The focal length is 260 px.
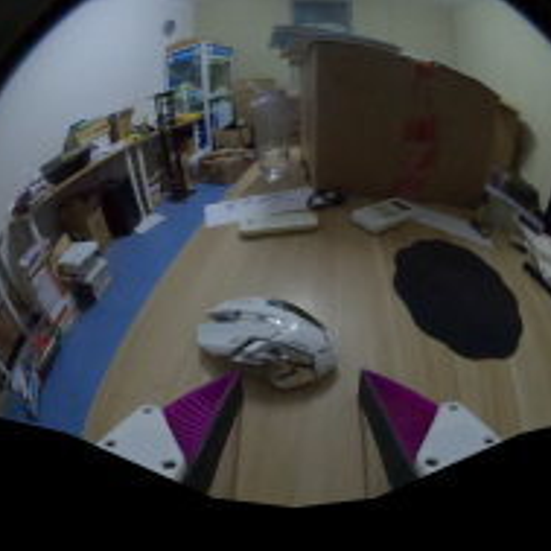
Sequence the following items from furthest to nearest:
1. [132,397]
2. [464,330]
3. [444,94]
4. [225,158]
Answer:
1. [225,158]
2. [444,94]
3. [464,330]
4. [132,397]

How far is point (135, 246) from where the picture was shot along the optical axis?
1.782 m

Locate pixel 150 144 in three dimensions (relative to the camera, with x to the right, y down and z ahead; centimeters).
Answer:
(-135.7, -137.8, 219.7)

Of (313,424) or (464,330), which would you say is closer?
(313,424)

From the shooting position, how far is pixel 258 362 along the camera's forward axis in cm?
19.2

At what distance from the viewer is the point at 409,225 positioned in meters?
0.384

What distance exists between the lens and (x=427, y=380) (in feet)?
0.610

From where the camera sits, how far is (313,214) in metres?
0.393

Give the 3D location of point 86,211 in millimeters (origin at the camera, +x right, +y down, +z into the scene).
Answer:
(-1491, -493, 1513)

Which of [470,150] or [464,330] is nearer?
[464,330]

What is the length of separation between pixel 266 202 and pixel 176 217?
1873mm

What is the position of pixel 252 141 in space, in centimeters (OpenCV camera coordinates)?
(-31.8, -167.6, 288.1)

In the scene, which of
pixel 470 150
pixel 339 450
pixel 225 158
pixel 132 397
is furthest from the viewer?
pixel 225 158

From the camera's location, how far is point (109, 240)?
1844 mm

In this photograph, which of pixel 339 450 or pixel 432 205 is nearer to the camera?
pixel 339 450

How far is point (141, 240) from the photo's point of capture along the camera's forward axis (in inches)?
72.49

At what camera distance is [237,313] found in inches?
8.75

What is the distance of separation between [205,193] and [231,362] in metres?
2.474

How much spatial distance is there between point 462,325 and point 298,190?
0.392 meters

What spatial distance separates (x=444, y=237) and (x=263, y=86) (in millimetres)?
3387

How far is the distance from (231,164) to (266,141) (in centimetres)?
218.2

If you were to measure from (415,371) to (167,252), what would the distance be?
174.3cm

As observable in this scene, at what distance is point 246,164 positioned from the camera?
262.4 cm
